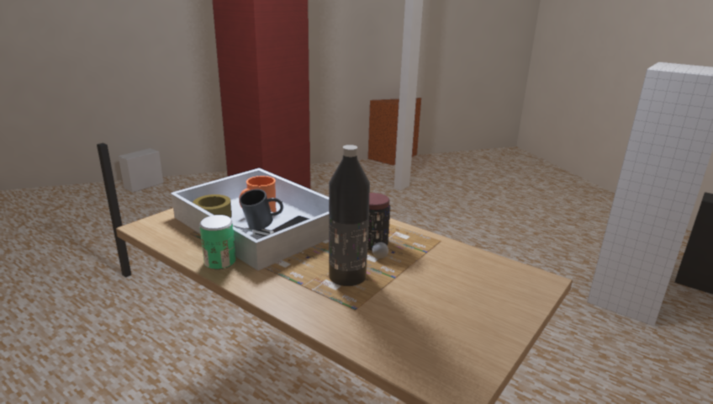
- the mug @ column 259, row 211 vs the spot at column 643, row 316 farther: the spot at column 643, row 316
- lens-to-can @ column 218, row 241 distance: 1.12 metres
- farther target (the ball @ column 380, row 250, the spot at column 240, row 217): the spot at column 240, row 217
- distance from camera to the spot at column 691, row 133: 1.95 metres
